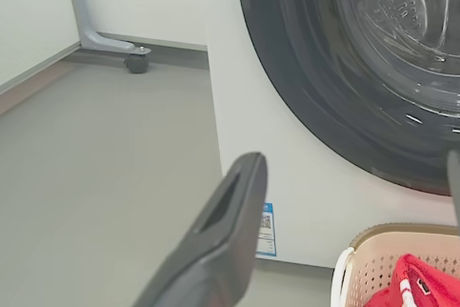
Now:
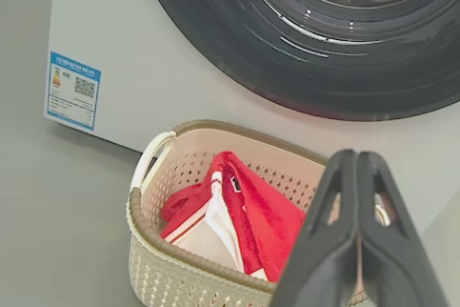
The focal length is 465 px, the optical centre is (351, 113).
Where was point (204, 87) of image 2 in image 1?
[363, 191]
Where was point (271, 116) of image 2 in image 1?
[436, 203]
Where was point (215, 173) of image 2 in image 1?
[402, 282]
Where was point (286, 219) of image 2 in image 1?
out of view
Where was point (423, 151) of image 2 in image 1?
out of view
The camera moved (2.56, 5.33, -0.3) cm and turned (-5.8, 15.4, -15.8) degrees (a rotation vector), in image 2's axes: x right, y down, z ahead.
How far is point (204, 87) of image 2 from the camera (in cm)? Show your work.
Match in image 1: (363, 191)
Lens distortion: small
With the camera's turn undone = (363, 191) rotated by (5.8, -15.4, 15.8) degrees = (222, 128)
Shift in y = 128 − 87 = 41 px
Pixels from centre = 128 − 113 = 15 px
Depth = (focal length × move down − pixels from centre × move ahead) ÷ shift = (465 × 5.33 − 15 × (-0.3)) ÷ 41 = (2478.45 − (-4.5)) ÷ 41 = 2482.95 ÷ 41 = 60.6 cm
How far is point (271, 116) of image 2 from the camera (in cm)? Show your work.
Match in image 1: (436, 203)
Lens distortion: small
With the camera's turn undone = (436, 203) rotated by (5.8, -15.4, 15.8) degrees = (290, 157)
Shift in y = 157 − 116 = 41 px
Pixels from centre = 157 − 113 = 44 px
Depth = (focal length × move down − pixels from centre × move ahead) ÷ shift = (465 × 5.33 − 44 × (-0.3)) ÷ 41 = (2478.45 − (-13.2)) ÷ 41 = 2491.65 ÷ 41 = 60.8 cm
